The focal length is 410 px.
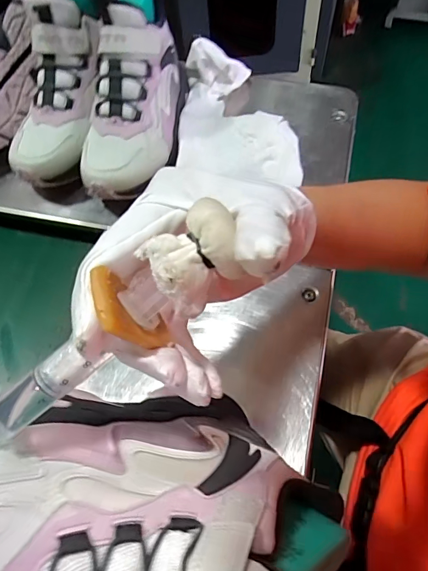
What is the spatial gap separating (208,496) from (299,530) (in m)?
0.056

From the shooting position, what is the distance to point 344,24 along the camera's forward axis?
6.504 ft

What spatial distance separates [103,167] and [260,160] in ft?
0.563

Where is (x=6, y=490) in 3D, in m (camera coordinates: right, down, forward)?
(-0.087, 0.086, 0.175)

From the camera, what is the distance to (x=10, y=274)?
0.479 m

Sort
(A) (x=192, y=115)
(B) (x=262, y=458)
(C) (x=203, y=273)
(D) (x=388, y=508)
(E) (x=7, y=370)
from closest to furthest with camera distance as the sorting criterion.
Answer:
(C) (x=203, y=273) → (B) (x=262, y=458) → (D) (x=388, y=508) → (E) (x=7, y=370) → (A) (x=192, y=115)

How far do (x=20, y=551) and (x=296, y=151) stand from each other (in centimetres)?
43.5

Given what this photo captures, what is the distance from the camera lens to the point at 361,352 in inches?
22.83

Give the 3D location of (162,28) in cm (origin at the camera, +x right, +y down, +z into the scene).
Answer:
(-5.7, -28.6, 46.3)

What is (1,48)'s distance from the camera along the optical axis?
478mm

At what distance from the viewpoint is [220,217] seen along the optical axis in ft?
0.491

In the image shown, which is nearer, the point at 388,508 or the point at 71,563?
the point at 71,563

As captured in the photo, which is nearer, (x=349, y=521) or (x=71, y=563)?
(x=71, y=563)

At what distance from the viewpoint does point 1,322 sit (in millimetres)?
451

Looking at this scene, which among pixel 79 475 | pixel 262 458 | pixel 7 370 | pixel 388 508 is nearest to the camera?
pixel 79 475

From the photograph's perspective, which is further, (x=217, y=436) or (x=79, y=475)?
(x=217, y=436)

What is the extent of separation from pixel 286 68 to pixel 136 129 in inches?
53.52

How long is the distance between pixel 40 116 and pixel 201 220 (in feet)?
1.291

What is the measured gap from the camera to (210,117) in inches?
20.27

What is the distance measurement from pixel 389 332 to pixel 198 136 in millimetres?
376

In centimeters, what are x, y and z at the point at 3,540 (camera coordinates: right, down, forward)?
(-8.5, 10.3, 16.9)

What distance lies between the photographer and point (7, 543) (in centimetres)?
17.0

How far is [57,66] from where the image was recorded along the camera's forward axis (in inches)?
17.61
